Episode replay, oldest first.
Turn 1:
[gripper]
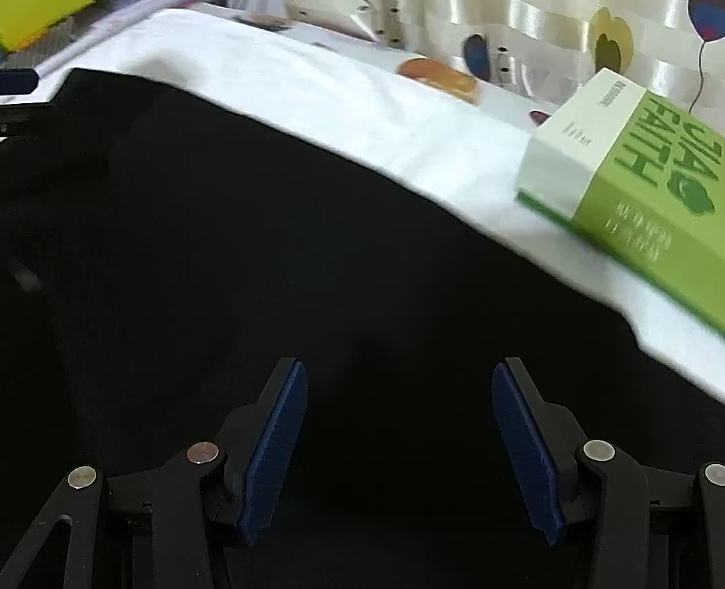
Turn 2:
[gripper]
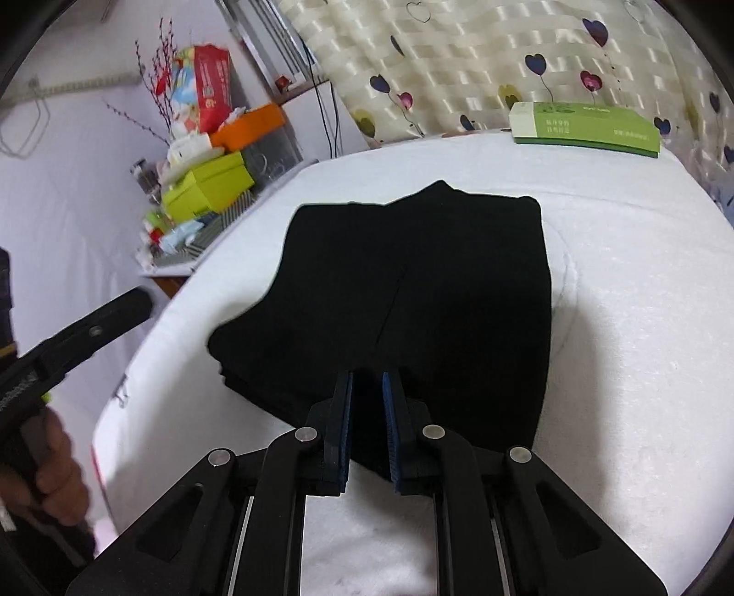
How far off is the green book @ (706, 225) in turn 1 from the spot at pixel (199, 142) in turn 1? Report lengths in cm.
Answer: 29.2
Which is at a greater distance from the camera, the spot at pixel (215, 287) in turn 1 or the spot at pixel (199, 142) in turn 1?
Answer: spot at pixel (199, 142) in turn 1
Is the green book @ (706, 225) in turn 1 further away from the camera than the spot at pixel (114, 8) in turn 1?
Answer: No
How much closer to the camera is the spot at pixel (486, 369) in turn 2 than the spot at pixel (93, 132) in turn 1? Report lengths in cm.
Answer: 12.8
